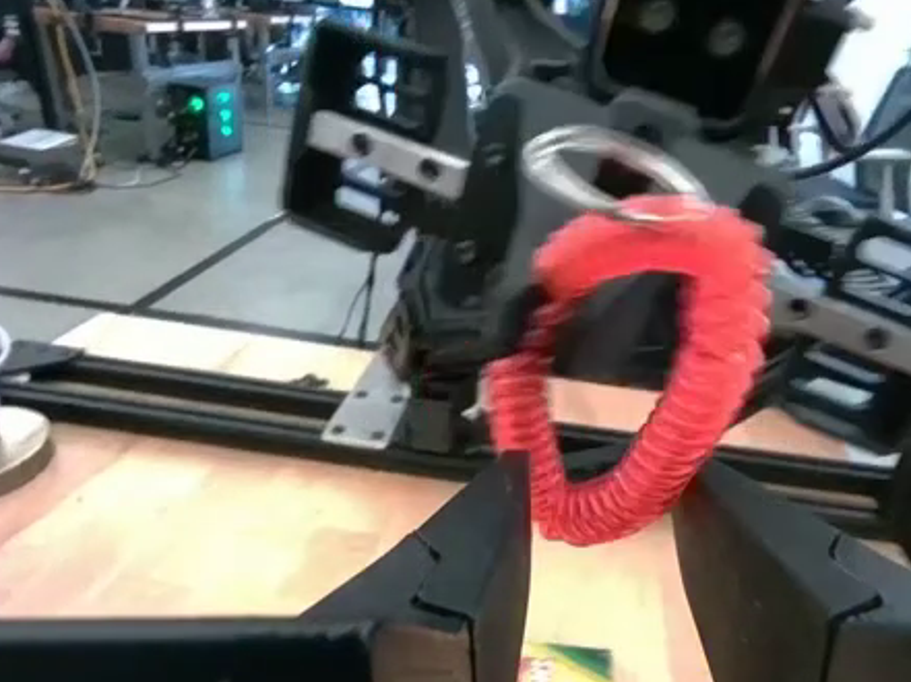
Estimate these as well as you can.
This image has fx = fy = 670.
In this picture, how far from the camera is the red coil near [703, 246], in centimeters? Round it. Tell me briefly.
Estimated at 9 cm.

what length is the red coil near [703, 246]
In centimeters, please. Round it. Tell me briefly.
6 cm, roughly.

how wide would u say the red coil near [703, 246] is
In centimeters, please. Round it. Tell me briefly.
I'd put it at 3 cm.

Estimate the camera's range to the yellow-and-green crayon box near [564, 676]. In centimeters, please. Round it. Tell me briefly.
The depth is 36 cm.

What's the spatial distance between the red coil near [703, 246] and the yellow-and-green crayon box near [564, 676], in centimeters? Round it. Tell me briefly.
I'd say 33 cm.

